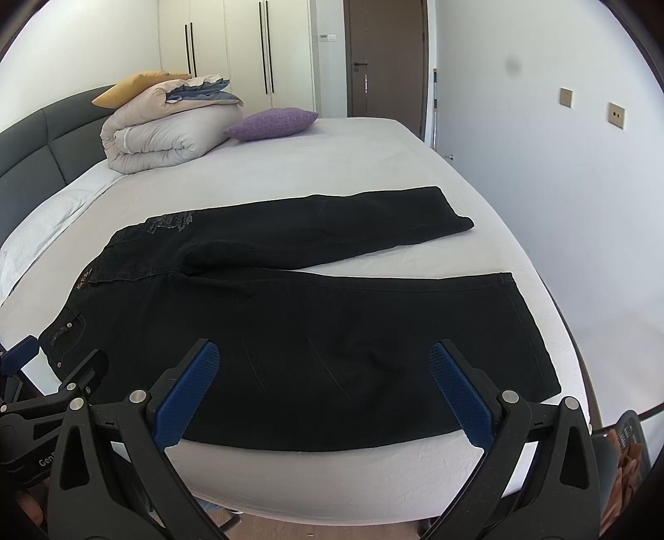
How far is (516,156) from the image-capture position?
115.4 centimetres

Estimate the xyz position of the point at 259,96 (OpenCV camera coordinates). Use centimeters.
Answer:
(-66.4, -162.2, 200.2)

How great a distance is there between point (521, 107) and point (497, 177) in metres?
0.56

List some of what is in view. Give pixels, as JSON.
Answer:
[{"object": "hem", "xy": [526, 328]}]

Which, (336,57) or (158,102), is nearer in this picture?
(158,102)

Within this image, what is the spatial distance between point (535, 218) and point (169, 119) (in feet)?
6.37

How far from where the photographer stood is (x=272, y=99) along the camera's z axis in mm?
2031

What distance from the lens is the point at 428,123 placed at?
8.320 ft

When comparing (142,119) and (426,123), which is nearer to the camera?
(142,119)

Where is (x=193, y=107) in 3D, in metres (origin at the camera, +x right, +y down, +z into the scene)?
(-0.621, -0.722, 0.883)

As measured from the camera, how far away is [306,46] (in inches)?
65.49

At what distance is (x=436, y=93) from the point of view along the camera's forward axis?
222.5 centimetres

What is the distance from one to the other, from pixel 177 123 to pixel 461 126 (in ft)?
7.21

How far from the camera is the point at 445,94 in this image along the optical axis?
2003mm

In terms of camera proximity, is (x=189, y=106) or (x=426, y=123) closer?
(x=189, y=106)

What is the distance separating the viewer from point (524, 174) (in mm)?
1110

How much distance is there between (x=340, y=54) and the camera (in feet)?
6.80

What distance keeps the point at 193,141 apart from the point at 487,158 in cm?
188.4
